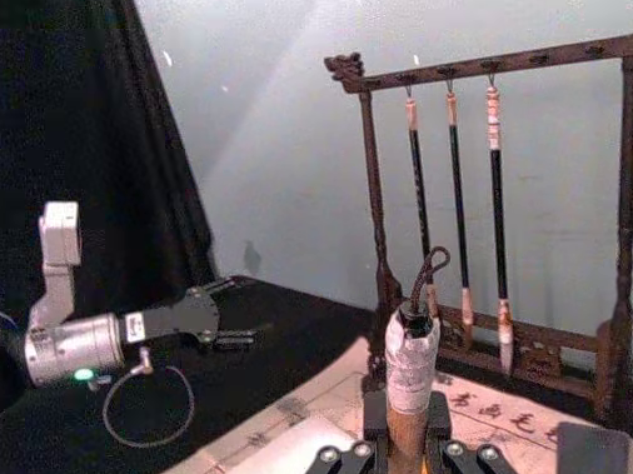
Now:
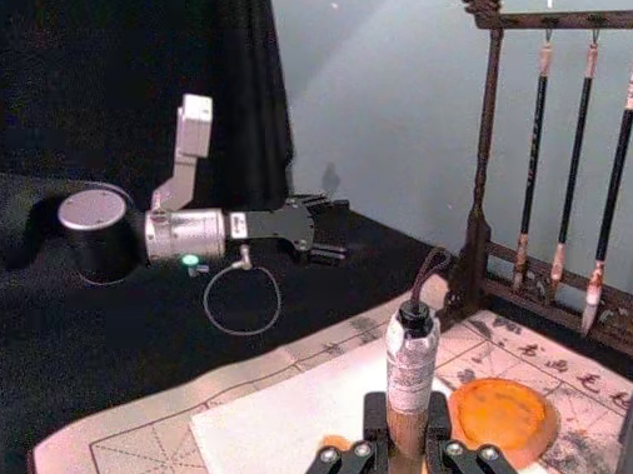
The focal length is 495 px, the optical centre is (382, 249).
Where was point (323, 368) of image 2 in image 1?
[249, 463]
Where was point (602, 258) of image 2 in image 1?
[505, 295]
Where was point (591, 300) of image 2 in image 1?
[504, 339]
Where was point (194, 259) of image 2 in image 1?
[88, 373]
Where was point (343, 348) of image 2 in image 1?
[269, 436]
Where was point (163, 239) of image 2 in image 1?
[47, 358]
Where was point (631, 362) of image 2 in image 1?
[556, 394]
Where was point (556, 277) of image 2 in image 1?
[468, 321]
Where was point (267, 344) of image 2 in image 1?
[182, 451]
